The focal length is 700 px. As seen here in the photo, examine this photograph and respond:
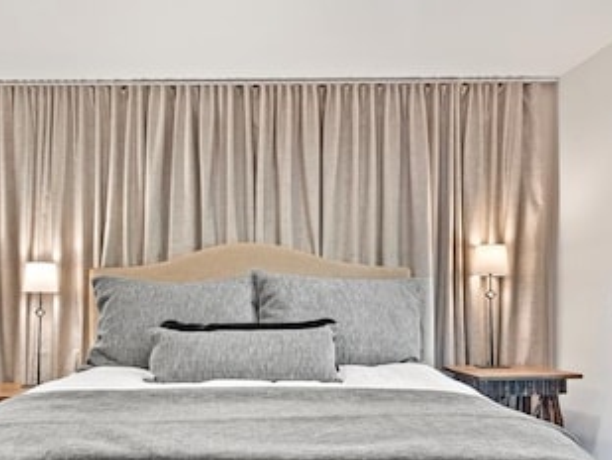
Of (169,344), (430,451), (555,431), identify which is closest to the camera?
(430,451)

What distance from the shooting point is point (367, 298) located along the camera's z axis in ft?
12.4

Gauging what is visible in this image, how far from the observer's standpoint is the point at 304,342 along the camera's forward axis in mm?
3257

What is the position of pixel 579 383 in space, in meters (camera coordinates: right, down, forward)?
(1.56, 0.89, 4.15)

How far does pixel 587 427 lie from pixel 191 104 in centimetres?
296

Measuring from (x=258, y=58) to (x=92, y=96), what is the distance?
1.09 m

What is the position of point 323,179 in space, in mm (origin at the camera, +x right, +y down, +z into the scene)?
(100, -303, 4332)

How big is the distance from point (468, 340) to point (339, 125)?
1.52 metres

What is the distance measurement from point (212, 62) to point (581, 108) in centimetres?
211

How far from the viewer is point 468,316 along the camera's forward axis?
4373mm

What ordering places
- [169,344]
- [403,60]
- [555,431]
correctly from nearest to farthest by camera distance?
[555,431] < [169,344] < [403,60]

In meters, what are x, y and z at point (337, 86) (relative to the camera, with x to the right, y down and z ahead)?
(0.18, -0.87, 4.37)

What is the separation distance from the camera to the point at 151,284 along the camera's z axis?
3732 millimetres

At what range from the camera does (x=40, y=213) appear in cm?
414

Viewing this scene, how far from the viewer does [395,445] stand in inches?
74.9

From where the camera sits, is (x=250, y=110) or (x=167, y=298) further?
(x=250, y=110)

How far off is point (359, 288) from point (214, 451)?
2070 mm

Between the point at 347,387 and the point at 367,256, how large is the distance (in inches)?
66.5

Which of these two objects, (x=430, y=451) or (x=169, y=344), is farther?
(x=169, y=344)

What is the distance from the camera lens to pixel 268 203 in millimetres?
4295

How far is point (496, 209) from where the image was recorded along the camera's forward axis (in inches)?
175

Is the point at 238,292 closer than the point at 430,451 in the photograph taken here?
No

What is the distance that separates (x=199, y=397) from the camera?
97.2 inches
